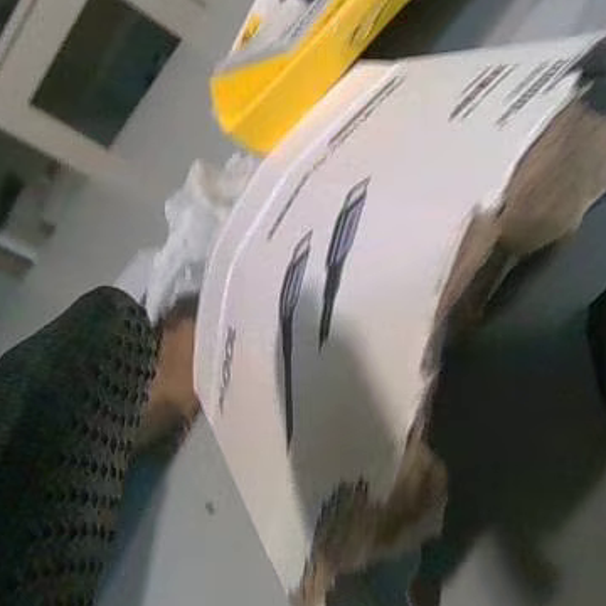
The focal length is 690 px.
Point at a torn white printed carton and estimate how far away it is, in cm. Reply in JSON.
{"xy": [398, 285], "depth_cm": 8.9}
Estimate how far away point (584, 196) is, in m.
0.10
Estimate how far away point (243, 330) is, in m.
0.14
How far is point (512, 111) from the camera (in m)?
0.09
